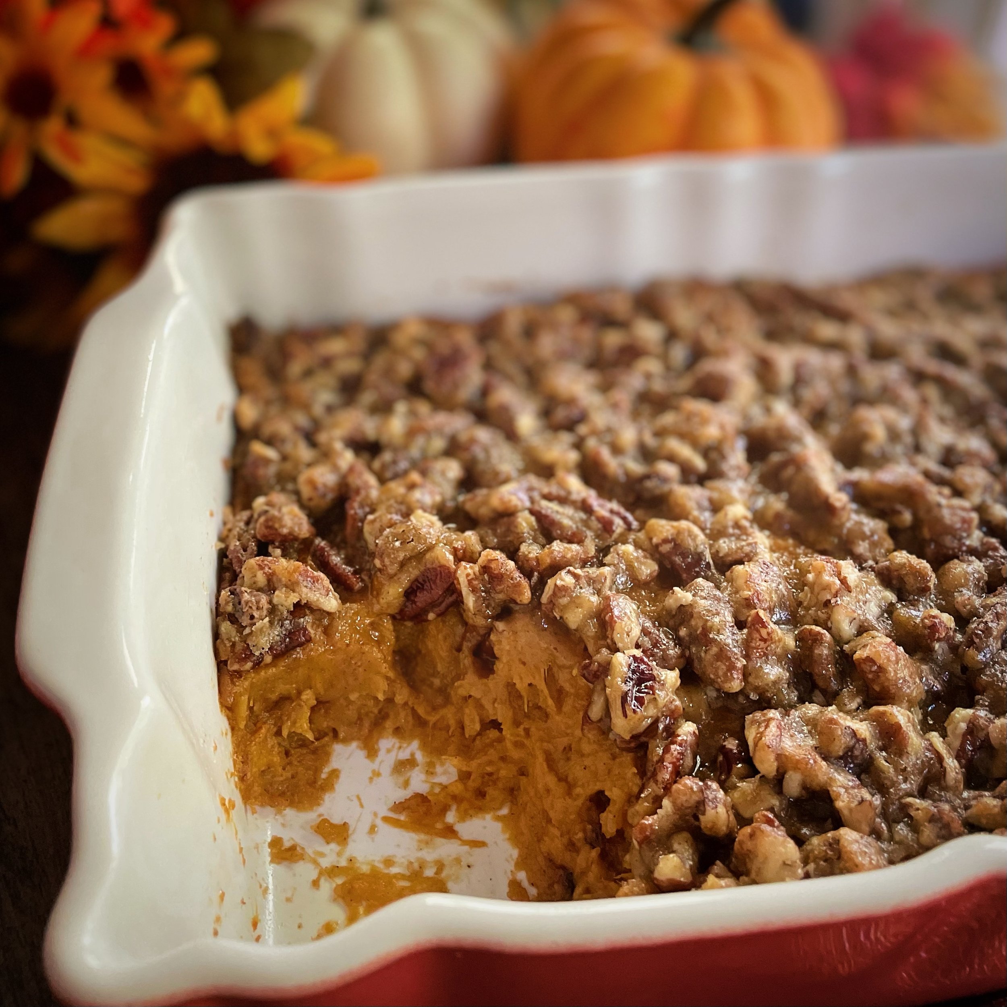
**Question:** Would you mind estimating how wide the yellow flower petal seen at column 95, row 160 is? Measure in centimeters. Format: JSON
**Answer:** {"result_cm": 1.8}

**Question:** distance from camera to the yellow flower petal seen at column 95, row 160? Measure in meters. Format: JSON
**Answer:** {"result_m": 0.509}

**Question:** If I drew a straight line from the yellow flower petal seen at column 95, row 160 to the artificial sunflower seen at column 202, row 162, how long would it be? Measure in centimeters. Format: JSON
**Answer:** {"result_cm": 3.5}

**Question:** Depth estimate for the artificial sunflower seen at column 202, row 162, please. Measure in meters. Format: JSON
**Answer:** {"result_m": 0.523}

